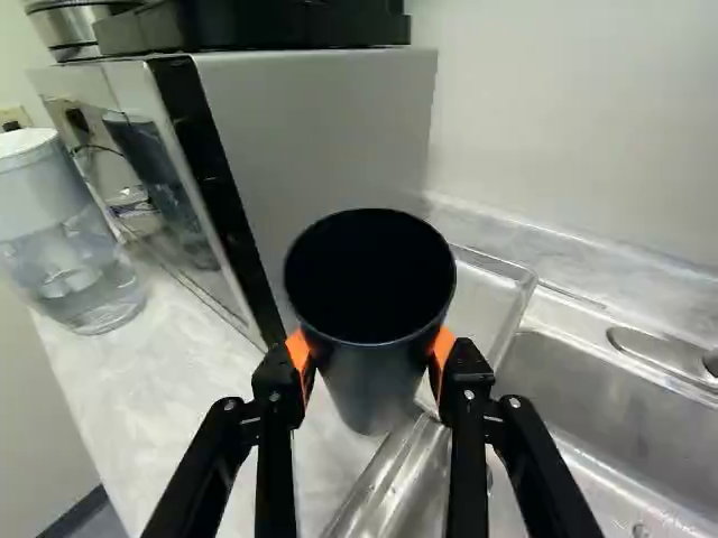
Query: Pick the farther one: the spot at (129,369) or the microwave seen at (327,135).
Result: the spot at (129,369)
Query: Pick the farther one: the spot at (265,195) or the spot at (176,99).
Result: the spot at (265,195)
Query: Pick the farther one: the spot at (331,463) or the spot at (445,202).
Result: the spot at (445,202)
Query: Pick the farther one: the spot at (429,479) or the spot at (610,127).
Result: the spot at (610,127)
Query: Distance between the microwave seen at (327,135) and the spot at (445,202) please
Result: The distance is about 323 mm.
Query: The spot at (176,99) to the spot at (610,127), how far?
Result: They're about 493 mm apart.
